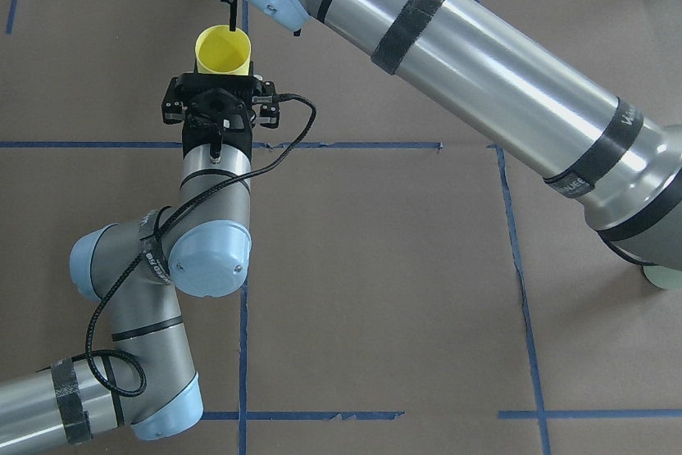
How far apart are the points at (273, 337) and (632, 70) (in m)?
0.74
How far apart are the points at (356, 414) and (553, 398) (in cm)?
26.5
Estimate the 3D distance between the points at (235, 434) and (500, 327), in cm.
39.2
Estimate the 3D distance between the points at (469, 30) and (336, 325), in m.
0.49
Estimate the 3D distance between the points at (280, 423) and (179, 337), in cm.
25.0
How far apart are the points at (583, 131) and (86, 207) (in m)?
0.67
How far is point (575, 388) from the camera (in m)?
0.77
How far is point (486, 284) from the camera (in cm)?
82.4
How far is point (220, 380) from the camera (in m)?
0.77
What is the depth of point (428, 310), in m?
0.81
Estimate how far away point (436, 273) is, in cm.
82.8
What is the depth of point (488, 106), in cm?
41.7
